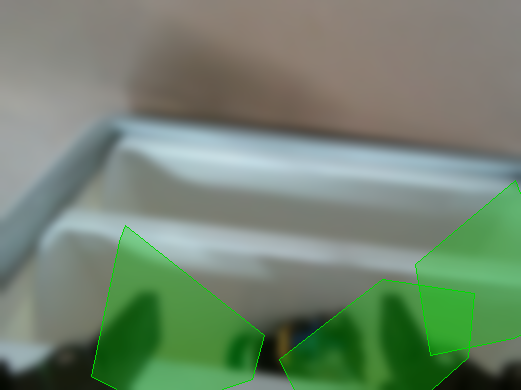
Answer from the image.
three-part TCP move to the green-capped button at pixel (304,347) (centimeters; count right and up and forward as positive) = (1.6, -3.9, 4.2)
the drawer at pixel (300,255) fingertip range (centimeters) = 2.9
